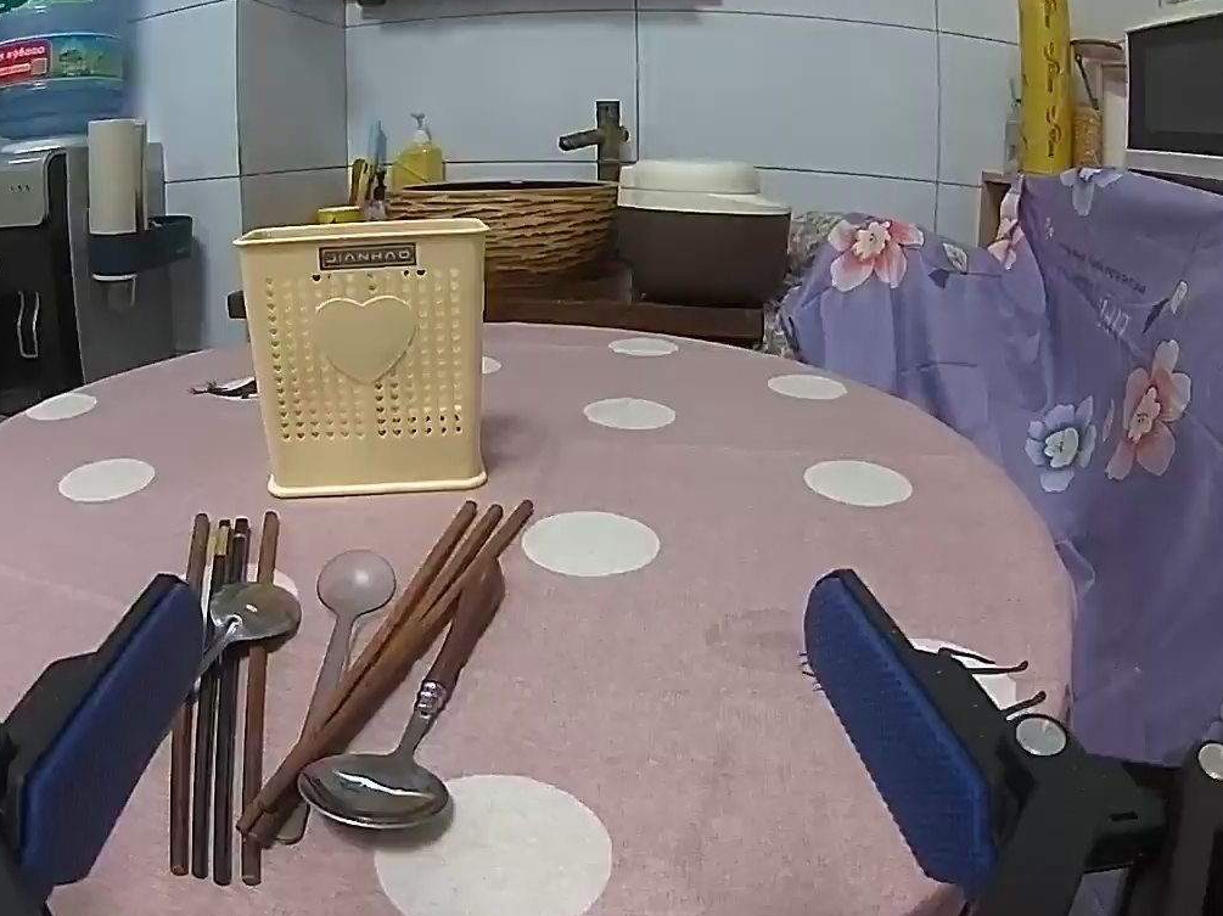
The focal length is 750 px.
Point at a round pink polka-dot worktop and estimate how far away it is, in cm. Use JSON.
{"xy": [622, 675], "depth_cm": 27.6}
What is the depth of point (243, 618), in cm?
29.6
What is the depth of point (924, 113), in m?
1.21
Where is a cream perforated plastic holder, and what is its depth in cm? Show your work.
Position in the image: (368, 372)
Edges: (254, 363), (480, 353)
Apparent span = sqrt((480 - 254)^2 + (363 - 353)^2) = 226 px
True span: about 13.0 cm
Distance = focal length * true span / apparent span = 750 * 13.0 / 226 = 43.1 cm
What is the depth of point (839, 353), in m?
0.87
